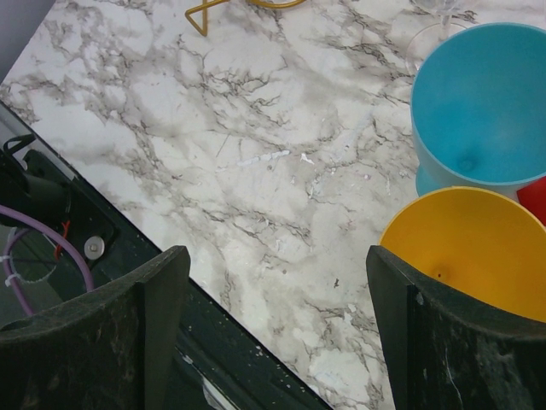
Which direction in the camera image, right or left, would you advise sending the gripper so it ends up farther from the blue cup near (x=500, y=102)?
a. right
b. left
Answer: b.
Suppose someone pokes the blue cup near (x=500, y=102) so it slides left in the picture; does it go toward the centre or away from the centre of the frame?
a. away from the centre
b. toward the centre
Answer: b.
